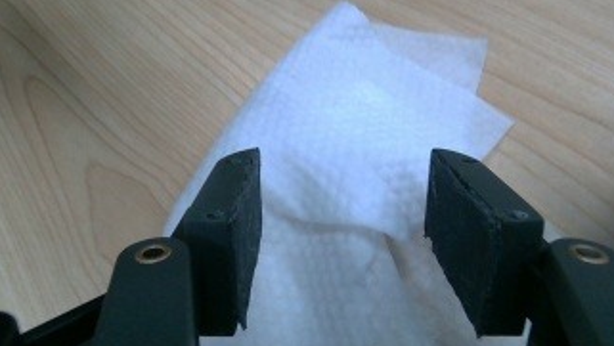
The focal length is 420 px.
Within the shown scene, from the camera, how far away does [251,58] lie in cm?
15.9

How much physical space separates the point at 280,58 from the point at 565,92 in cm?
9.9

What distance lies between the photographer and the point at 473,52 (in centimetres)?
14.6

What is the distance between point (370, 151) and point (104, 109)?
0.101 m

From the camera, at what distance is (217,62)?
0.524ft

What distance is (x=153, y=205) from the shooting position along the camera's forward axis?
133mm

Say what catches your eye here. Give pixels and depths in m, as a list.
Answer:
- white wipe (366, 119): 0.131 m

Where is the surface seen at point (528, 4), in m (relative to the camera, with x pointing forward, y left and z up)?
(0.155, -0.085, 0.064)

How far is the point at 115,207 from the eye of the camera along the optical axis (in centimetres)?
13.4

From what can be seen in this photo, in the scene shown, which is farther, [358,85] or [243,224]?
[358,85]

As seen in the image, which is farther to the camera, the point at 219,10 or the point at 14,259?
the point at 219,10

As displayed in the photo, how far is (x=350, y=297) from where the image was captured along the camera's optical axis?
0.366ft

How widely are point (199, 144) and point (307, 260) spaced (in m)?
0.056

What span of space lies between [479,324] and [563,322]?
18 millimetres

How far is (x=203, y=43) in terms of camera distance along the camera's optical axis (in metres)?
0.166

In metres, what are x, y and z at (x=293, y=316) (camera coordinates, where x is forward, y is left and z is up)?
(0.111, 0.004, -0.038)

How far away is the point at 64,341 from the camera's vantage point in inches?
2.45

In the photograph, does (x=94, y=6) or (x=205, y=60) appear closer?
(x=205, y=60)
